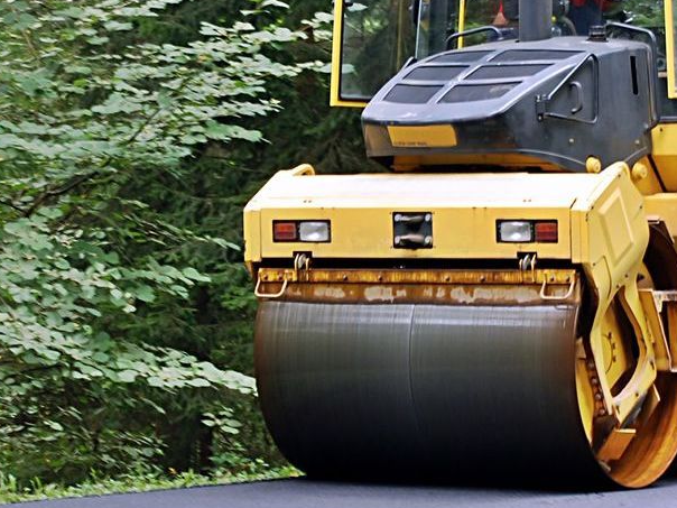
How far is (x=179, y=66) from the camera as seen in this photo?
13.4m

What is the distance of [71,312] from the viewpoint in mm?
12093

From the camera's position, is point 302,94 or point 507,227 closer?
point 507,227

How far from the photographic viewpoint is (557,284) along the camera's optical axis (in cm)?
960

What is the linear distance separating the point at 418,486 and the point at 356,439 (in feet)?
1.37

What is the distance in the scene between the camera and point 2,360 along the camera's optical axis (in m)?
13.0

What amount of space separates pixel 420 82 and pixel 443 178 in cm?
66

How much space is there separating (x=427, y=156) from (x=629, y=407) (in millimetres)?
1528

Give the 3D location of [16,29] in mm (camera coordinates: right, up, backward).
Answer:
(-1993, 1384, -13369)

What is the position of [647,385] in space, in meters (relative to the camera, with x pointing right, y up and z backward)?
(1.49, -0.63, -10.41)

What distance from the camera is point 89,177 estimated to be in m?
14.1

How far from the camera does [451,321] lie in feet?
32.0

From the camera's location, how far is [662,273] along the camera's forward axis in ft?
35.5

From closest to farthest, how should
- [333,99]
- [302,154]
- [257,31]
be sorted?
[333,99], [257,31], [302,154]

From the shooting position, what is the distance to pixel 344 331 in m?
10.0

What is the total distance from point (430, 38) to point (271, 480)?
247 cm

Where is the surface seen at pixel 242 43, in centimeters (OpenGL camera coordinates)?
(-58, 127, -1311)

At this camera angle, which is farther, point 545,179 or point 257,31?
point 257,31

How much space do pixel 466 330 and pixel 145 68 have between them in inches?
170

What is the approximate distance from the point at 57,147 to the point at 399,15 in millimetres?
2386

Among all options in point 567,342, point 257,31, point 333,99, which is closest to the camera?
point 567,342

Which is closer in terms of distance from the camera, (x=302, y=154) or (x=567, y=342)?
(x=567, y=342)

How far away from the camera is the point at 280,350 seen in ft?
33.4
